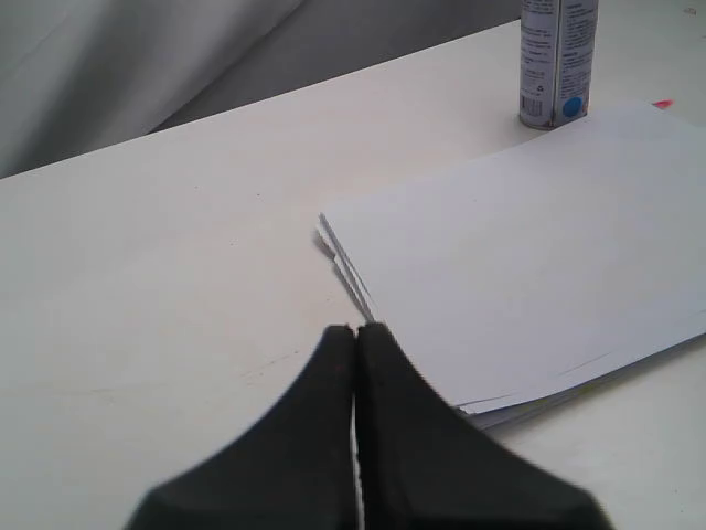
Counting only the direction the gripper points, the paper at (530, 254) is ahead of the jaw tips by 23.7 cm.
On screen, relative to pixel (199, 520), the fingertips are higher.
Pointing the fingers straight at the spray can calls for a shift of 17.5 cm to the right and 5.1 cm up.
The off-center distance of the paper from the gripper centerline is 11.8 cm to the right.
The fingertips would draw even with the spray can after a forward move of 38.6 cm.
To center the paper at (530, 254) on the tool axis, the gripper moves 11.8 cm to the right and 6.5 cm down.
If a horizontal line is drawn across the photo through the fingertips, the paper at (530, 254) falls above it.
